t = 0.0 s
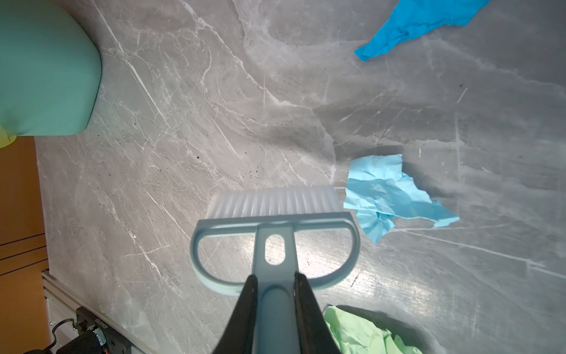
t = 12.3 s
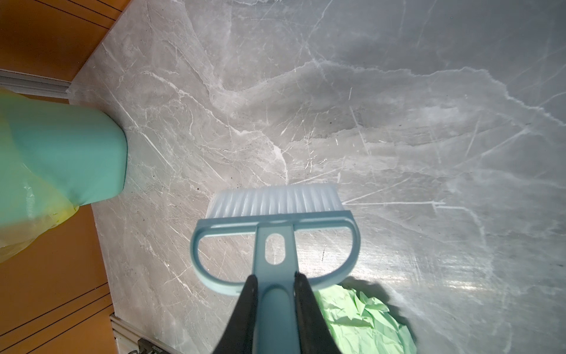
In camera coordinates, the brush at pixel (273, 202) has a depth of 13.0 cm.
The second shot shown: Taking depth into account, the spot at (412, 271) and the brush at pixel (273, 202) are 16.8 cm apart.
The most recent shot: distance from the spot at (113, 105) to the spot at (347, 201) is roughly 57.1 cm
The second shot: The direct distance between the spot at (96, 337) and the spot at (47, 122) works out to 68.5 cm.
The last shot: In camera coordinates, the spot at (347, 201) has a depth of 22.0 cm.
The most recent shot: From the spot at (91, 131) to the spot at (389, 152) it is 54.5 cm.
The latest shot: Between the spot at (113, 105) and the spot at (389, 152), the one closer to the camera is the spot at (389, 152).
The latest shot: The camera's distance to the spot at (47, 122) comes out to 36.2 cm.
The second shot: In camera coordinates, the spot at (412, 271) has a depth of 19.6 cm.
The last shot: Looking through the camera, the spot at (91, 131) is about 41.2 cm away.
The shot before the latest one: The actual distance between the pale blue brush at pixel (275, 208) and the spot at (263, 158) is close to 10.7 cm.
